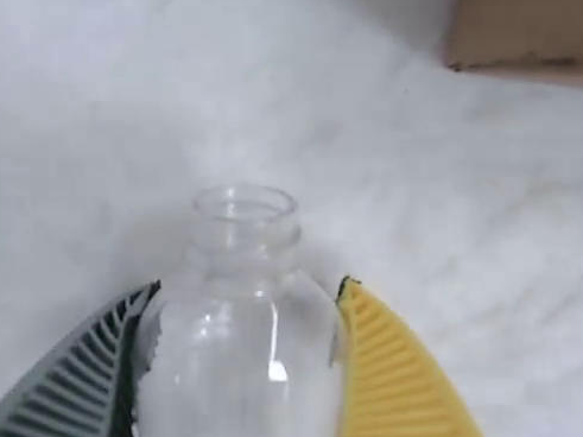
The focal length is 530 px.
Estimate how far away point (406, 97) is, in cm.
12.1
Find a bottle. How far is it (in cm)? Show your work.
Position in the image: (239, 342)
Opposite edges: (137, 340), (342, 346)
Apparent size = sqrt((342 - 137)^2 + (346 - 340)^2) = 205 px
Real size: about 4.0 cm
Distance = focal length * real size / apparent size = 530 * 4.0 / 205 = 10.3 cm
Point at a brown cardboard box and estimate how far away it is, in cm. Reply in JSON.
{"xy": [526, 16], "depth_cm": 8.5}
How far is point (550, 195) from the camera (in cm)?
12.6
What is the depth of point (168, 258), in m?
0.128
